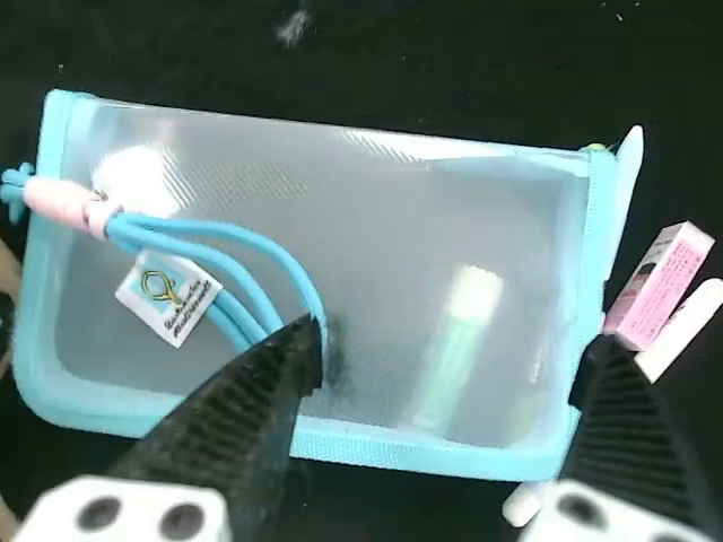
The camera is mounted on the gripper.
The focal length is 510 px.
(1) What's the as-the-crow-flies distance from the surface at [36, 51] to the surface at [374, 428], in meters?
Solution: 0.21 m
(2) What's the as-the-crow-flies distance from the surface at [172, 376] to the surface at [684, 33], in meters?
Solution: 0.28 m
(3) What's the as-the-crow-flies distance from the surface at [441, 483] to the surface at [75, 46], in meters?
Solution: 0.24 m
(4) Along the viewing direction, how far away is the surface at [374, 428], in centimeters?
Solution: 16 cm
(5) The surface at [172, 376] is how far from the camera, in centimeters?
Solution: 17 cm
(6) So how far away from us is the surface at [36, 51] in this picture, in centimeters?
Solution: 22 cm
